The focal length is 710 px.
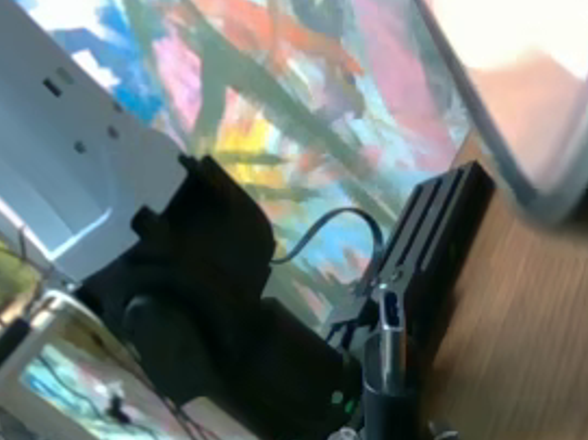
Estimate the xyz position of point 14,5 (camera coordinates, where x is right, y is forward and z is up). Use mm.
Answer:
(-113, 302, 88)

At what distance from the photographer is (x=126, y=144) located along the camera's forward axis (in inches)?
12.30

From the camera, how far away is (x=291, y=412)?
1.163 feet

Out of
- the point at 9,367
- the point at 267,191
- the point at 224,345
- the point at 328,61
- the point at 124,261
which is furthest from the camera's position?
the point at 9,367

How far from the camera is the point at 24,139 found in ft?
0.942

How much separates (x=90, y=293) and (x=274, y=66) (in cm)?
82.3

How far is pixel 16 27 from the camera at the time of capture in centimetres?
29.7

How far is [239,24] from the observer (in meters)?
1.064

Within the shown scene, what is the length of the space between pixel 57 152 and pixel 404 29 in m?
0.700

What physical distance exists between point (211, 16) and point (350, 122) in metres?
0.261

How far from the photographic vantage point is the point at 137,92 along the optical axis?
4.266 ft

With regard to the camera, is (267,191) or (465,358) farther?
(267,191)

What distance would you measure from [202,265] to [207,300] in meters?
0.016

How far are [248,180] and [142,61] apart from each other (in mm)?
280

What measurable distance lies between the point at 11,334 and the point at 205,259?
1.308 meters

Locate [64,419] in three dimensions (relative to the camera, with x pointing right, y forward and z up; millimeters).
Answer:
(-489, 1570, -430)

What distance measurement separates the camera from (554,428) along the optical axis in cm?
28.6

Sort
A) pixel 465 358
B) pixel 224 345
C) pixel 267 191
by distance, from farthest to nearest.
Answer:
pixel 267 191 → pixel 465 358 → pixel 224 345

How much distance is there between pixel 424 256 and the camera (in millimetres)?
439

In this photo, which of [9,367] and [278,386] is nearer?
[278,386]

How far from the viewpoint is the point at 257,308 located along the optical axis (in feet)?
1.152

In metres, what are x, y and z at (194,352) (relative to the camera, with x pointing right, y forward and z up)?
(-0.044, 0.327, -0.060)
